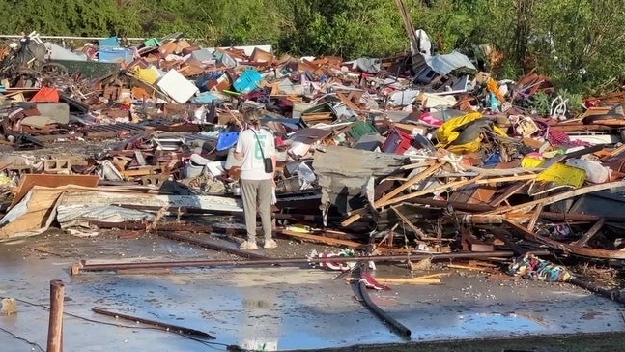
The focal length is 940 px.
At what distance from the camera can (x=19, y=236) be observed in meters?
11.3

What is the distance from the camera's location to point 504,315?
824cm

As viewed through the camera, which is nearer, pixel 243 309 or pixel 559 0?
pixel 243 309

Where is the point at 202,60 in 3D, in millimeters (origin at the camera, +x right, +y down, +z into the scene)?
(-3772, -3954, 32033)

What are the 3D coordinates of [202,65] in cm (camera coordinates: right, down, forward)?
(-368, -369, 3124)

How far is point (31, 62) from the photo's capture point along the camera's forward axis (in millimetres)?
28385

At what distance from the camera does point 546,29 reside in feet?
84.5

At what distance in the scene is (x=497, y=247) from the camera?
33.3ft

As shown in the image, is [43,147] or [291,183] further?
[43,147]

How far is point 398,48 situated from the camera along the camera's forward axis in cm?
3549

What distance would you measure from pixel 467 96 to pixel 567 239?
14.3 m

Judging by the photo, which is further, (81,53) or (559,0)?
(81,53)

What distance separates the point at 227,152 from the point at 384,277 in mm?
6903

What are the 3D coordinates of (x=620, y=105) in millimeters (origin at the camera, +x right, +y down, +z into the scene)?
(5941, -1350, 18021)

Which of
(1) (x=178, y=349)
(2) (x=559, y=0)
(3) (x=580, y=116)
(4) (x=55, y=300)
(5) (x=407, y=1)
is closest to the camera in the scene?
(4) (x=55, y=300)

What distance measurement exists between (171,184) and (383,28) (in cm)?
2307

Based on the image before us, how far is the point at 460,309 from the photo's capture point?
27.7 ft

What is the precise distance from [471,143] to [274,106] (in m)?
11.1

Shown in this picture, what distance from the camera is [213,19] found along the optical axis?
52687mm

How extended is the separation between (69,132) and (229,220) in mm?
10344

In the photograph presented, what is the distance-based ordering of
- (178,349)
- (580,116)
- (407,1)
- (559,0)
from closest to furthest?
(178,349)
(580,116)
(559,0)
(407,1)

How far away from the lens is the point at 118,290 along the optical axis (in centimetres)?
879

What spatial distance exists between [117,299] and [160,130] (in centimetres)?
1336
